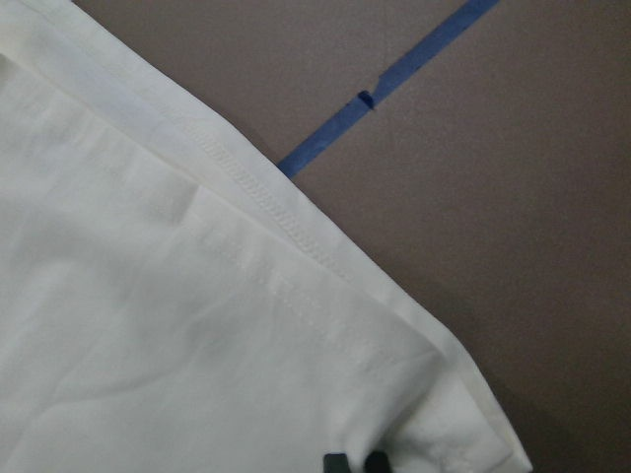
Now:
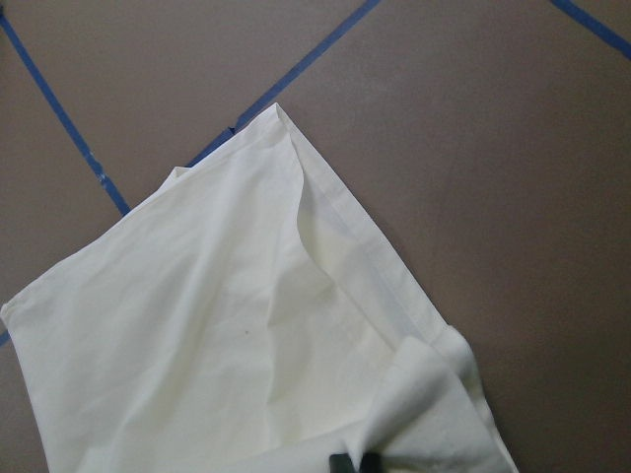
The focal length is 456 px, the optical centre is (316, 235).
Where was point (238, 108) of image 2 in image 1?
[378, 56]
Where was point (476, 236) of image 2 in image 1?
out of view
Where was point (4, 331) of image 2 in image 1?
out of view
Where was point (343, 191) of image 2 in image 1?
out of view
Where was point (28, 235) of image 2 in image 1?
out of view
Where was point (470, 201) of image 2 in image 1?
out of view
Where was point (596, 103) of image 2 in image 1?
out of view
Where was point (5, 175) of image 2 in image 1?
out of view
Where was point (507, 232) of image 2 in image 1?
out of view
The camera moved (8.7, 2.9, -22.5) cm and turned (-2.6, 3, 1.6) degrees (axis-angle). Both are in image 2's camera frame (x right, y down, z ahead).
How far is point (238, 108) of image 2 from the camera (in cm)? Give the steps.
In image 1: (378, 56)
Lens distortion: small
With the camera's turn undone = (378, 56) rotated by (2.6, -3, -1.6) degrees = (349, 31)
Disparity in x = 349 - 238 = 111 px
Pixels from centre = 349 - 316 = 33 px
Depth = (focal length * move right - pixels from centre * move ahead) / disparity = (456 * 8.7 - 33 * (-22.5)) / 111 = (3967.2 - (-742.5)) / 111 = 4709.7 / 111 = 42.4 cm
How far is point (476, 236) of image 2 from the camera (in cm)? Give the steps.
In image 1: out of view, so can't triangulate
Depth ≈ 33.4 cm
